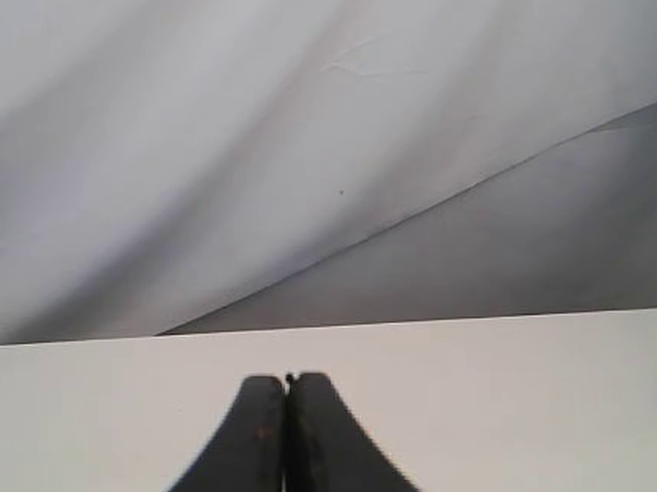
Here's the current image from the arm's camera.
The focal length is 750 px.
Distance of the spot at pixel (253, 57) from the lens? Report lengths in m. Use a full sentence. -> The spot at pixel (253, 57) has a depth from the camera of 0.642 metres.
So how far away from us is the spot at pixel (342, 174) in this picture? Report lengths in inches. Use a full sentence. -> The z-distance from the camera to the spot at pixel (342, 174) is 27.6 inches.
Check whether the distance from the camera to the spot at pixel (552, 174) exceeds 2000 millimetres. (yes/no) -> No.
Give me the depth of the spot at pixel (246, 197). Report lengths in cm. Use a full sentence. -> The depth of the spot at pixel (246, 197) is 69.3 centimetres.
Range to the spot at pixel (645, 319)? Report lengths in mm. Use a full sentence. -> The camera sees the spot at pixel (645, 319) at a depth of 590 millimetres.
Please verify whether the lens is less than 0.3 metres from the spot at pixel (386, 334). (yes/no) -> No.
